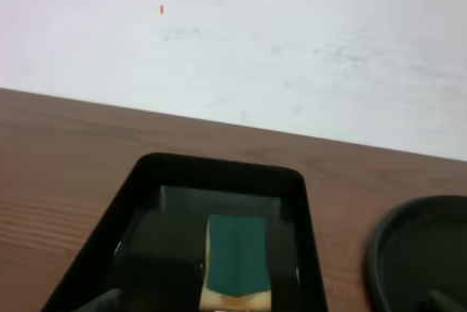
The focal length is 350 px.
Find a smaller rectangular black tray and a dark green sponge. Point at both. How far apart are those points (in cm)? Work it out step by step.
Smaller rectangular black tray: pixel (139, 258), depth ≈ 31.2 cm
Dark green sponge: pixel (239, 275), depth ≈ 28.4 cm
Gap in the image plane ≈ 9.2 cm
Depth gap = 31.2 - 28.4 = 2.8 cm
Distance = √(gap in the image plane² + depth gap²) = √(9.2² + 2.8²) = 9.6 cm
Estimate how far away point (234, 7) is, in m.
0.513
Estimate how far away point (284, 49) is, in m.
0.541
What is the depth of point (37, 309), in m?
0.263
